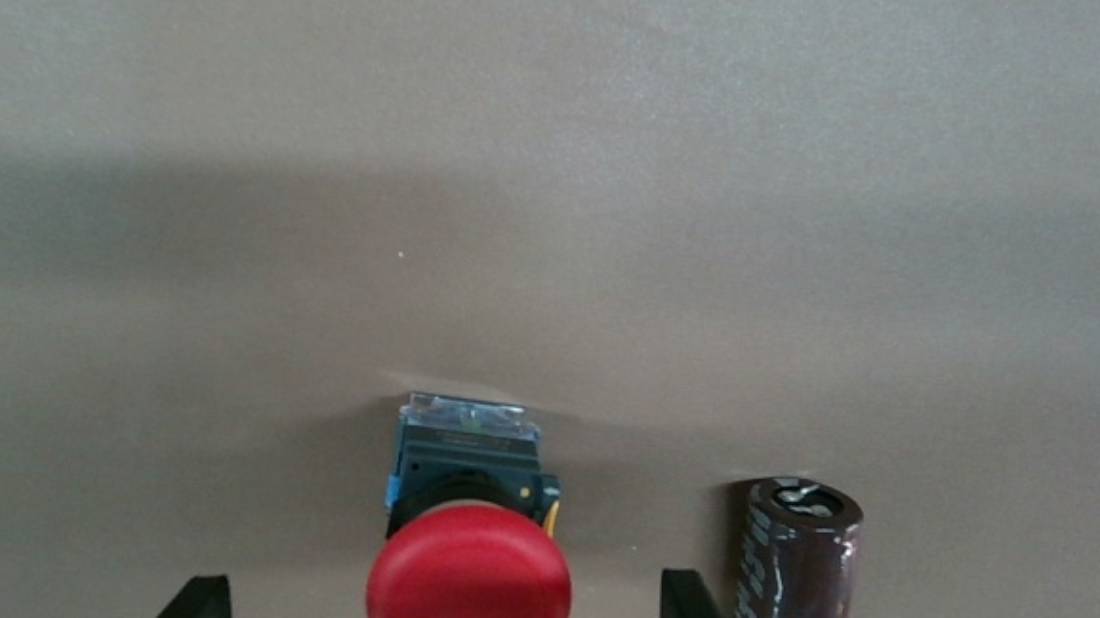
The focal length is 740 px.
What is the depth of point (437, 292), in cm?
19.8
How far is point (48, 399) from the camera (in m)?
0.197
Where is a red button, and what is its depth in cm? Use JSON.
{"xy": [471, 584], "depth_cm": 13.3}
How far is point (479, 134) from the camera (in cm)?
18.9
